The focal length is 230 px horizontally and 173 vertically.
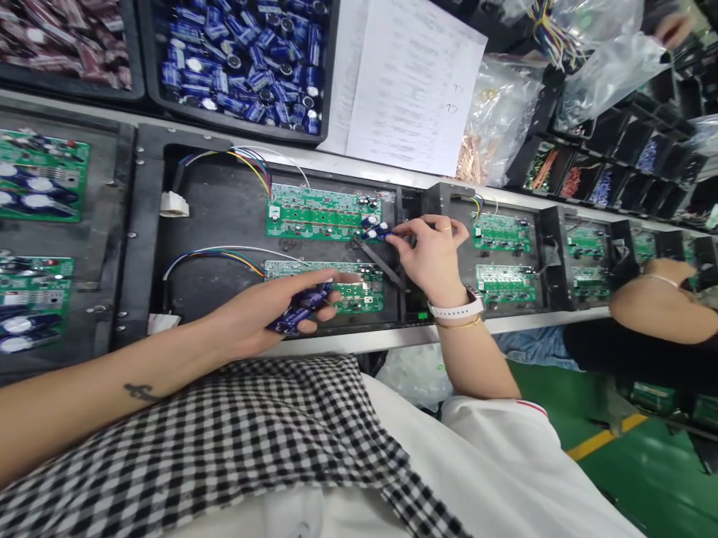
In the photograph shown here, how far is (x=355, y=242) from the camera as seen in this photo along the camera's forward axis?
0.33 meters

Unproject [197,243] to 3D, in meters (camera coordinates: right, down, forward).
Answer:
(-0.185, -0.038, 0.278)

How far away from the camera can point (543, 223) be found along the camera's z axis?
0.48 metres

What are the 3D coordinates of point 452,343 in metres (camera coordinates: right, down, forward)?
(0.120, 0.127, 0.296)

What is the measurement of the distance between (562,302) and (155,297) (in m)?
0.66

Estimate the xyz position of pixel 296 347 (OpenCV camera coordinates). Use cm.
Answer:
(-8.4, 13.9, 32.0)

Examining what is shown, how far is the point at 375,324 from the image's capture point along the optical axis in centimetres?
32.8

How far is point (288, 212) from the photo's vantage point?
314mm

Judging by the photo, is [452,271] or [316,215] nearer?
[452,271]

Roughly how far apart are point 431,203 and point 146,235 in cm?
35.8

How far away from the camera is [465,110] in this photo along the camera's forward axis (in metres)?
0.41

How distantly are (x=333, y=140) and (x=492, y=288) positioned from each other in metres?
0.44

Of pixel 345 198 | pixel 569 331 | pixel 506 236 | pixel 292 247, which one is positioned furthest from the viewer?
pixel 569 331

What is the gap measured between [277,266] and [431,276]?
0.19 meters

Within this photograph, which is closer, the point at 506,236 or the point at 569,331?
the point at 506,236

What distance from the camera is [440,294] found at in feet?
0.90

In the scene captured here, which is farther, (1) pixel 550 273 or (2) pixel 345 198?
(1) pixel 550 273

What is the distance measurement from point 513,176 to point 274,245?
20.70 inches

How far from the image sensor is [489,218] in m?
0.45

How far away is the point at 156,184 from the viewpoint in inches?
9.14

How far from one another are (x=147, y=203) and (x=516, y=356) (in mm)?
942

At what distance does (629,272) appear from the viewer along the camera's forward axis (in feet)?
1.90

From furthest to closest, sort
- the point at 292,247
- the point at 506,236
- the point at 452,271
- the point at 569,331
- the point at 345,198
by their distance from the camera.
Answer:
1. the point at 569,331
2. the point at 506,236
3. the point at 345,198
4. the point at 292,247
5. the point at 452,271
